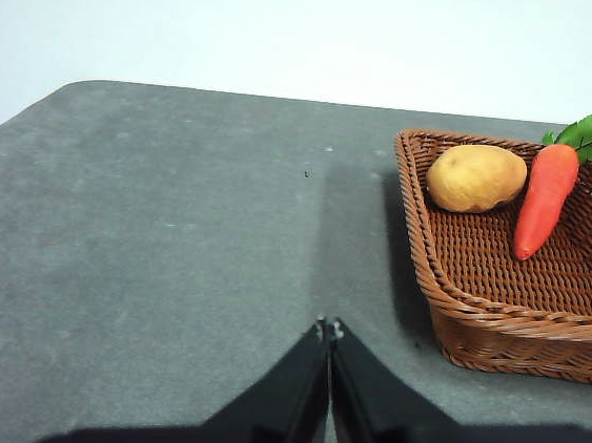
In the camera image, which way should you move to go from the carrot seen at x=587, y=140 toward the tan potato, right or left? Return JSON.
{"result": "left"}
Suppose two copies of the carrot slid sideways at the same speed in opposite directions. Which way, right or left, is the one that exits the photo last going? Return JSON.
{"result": "left"}
